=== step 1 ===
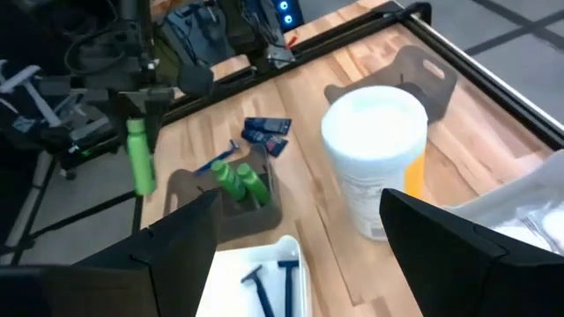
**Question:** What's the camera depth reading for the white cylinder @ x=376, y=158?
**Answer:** 27.0 cm

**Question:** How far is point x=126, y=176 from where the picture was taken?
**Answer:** 209.4 cm

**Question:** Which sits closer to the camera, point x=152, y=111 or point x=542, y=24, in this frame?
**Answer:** point x=152, y=111

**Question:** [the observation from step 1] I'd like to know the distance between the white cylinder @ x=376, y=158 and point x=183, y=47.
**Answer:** 175.1 cm

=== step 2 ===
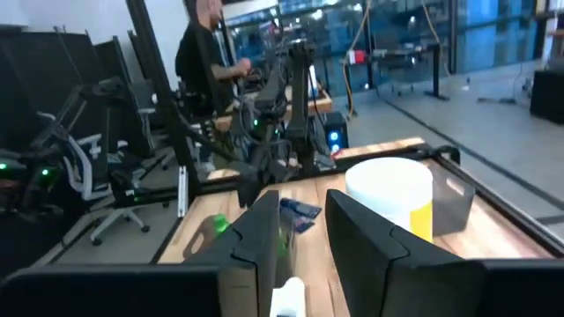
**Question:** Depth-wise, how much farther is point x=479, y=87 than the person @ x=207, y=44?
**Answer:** 222.6 cm

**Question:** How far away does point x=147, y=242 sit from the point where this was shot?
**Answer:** 225.8 cm

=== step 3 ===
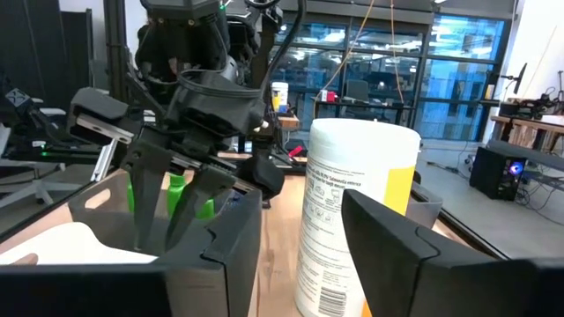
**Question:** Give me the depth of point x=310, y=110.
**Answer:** 462.5 cm

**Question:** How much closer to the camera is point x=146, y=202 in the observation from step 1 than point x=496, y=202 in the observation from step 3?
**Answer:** 222.1 cm

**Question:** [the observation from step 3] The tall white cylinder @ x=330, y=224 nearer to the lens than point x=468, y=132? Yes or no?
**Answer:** yes

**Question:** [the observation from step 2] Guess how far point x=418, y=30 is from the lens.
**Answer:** 422.0 cm

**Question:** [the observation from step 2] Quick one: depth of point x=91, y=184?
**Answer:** 215.5 cm

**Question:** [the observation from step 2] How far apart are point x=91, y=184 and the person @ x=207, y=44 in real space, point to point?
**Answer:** 137.0 cm

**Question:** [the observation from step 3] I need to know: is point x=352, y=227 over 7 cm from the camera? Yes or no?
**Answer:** yes

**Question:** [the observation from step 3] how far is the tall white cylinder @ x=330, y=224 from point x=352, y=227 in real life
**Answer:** 17.7 cm

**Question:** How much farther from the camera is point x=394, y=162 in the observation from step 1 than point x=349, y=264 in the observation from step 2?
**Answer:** 18.7 cm

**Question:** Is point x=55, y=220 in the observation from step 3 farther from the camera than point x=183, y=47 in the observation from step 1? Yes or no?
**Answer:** no

